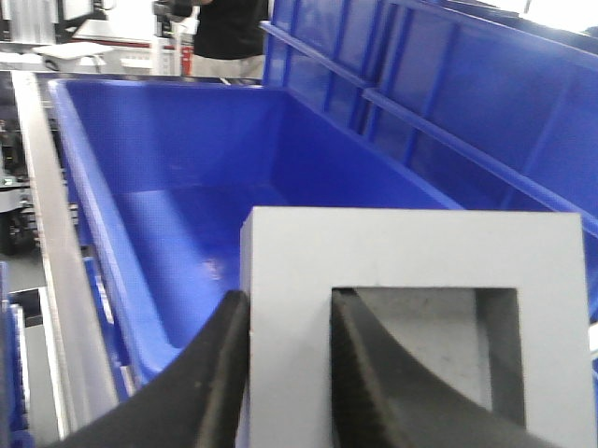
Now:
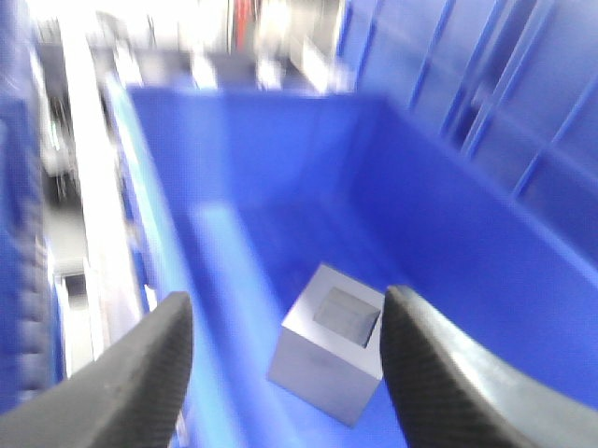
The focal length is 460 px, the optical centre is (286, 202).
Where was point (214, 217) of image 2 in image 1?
[150, 197]
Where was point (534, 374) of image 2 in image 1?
hidden
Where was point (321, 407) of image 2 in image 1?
hidden
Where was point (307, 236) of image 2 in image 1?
[232, 208]
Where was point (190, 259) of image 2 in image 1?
[127, 226]
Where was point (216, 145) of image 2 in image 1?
[146, 132]
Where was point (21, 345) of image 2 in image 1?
out of view
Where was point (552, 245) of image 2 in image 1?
[404, 175]
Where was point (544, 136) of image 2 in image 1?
[417, 114]
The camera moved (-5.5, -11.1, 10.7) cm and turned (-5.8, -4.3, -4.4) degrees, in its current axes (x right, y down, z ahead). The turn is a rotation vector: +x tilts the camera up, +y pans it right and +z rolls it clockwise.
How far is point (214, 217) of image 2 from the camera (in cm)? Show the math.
Match in image 1: (150, 197)
Lens distortion: small
With the camera's turn undone = (150, 197) rotated by (5.8, 4.3, 4.4) degrees = (188, 142)
Parallax in y = 142 - 217 = -75 px
Pixels from centre = 142 - 202 = -60 px
Depth = (focal length * move down - pixels from centre * move ahead) / parallax = (460 * (-11.1) - (-60) * 10.7) / (-75) = (-5106 - (-642)) / (-75) = -4464 / (-75) = 59.5 cm
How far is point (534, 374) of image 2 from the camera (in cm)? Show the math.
Match in image 1: hidden, so can't triangulate
Depth by eye: about 43.1 cm
